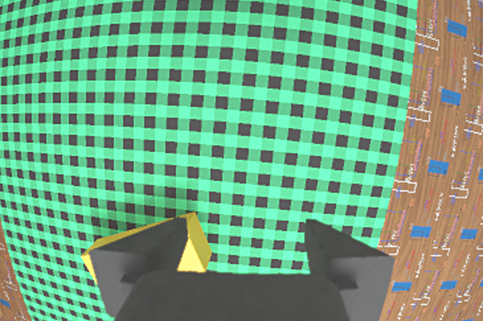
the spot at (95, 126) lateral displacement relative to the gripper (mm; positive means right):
-189
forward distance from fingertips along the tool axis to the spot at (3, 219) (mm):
160
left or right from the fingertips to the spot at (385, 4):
right
